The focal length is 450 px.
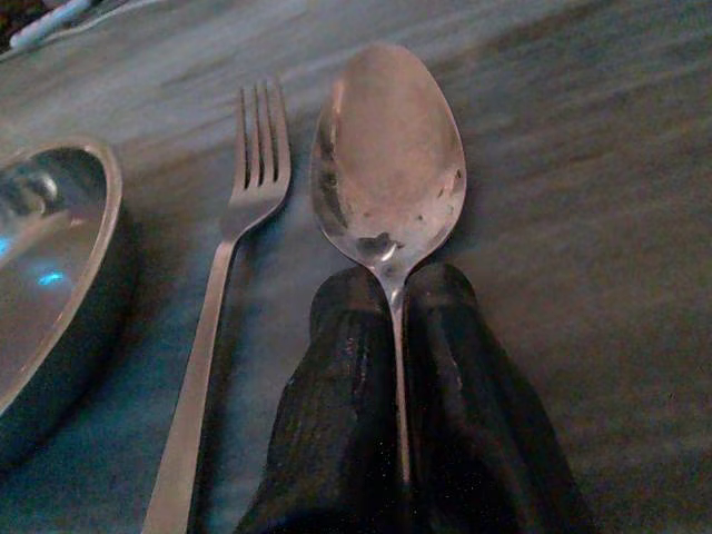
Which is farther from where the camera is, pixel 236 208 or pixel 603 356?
pixel 236 208

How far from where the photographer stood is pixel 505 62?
0.138 meters

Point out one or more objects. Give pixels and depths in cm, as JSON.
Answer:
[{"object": "spoon", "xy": [388, 167], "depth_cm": 12.5}]

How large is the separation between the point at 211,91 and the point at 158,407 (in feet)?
0.487

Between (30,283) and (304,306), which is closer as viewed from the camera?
(304,306)

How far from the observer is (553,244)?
10.0 centimetres

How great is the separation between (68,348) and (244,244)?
0.054 meters

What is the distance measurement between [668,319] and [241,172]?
0.129 meters

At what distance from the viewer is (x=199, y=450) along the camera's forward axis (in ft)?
0.337

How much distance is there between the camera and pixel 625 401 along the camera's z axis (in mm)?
79

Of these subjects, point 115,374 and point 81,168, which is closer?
point 115,374

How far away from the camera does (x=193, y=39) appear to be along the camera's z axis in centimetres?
25.8

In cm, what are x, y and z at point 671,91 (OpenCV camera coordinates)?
(7.8, -4.1, 11.1)

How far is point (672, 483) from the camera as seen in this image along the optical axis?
7.1cm

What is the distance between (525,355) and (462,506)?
0.038 metres

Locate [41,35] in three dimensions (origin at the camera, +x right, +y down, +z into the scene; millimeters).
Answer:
(-266, -191, 382)

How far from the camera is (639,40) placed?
0.405 feet

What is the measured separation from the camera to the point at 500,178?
11.4 cm
